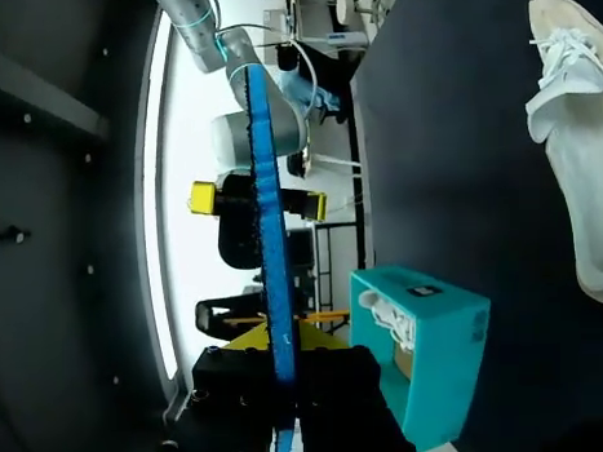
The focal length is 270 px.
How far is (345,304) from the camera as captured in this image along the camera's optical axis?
323.1 cm

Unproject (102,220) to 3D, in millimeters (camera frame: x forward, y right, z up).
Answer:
(2664, -2393, 48)

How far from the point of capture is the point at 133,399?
2.66 meters

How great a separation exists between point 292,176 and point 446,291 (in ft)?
9.29

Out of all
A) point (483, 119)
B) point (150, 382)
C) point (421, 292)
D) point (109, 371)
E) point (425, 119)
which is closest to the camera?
point (483, 119)

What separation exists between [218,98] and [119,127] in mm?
1325

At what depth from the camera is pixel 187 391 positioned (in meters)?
3.15

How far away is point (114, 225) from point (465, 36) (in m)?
3.46

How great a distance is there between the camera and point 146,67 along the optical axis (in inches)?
102.08

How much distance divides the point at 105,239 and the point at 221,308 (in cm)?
175.0

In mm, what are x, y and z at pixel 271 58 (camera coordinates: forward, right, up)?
(3011, -362, 2136)

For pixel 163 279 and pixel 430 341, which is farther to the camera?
pixel 163 279

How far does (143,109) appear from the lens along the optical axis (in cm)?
264.0

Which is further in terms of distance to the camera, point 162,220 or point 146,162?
point 162,220

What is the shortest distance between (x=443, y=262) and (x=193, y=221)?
10.027ft

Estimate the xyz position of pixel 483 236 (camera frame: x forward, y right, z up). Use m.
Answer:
(0.359, 0.285, -0.020)

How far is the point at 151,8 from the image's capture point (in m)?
2.55

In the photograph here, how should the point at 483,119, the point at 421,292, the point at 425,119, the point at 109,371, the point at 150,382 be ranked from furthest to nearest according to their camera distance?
the point at 150,382, the point at 109,371, the point at 425,119, the point at 421,292, the point at 483,119

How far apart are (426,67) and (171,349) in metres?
3.53

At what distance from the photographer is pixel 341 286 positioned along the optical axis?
3223 millimetres

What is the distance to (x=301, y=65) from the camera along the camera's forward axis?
1766 millimetres

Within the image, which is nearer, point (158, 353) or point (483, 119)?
point (483, 119)

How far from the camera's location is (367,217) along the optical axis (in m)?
0.94
